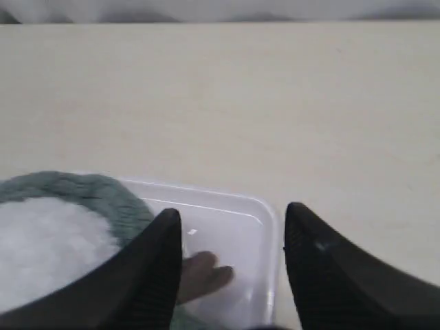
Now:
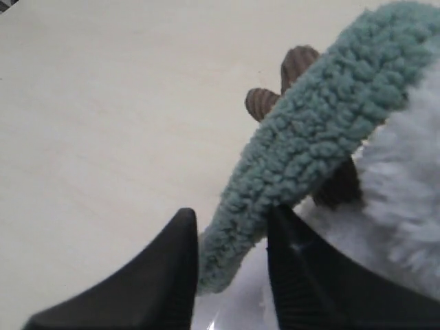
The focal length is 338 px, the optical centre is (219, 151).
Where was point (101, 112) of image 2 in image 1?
out of view
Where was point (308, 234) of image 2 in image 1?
on the gripper
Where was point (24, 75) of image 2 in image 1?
out of view
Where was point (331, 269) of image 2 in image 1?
on the gripper
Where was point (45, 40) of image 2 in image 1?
out of view
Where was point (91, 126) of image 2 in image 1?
out of view
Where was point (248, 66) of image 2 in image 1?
[56, 113]
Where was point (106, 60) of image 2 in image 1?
out of view
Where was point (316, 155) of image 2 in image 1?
out of view
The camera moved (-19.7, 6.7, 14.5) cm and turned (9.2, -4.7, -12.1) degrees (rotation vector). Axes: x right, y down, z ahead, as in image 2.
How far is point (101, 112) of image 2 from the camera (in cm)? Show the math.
Match in image 1: out of view, so can't triangulate
Estimated depth ≈ 32.3 cm
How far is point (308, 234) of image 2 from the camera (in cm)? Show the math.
Match in image 1: it moves with the camera, so can't triangulate
Estimated depth ≈ 9.2 cm
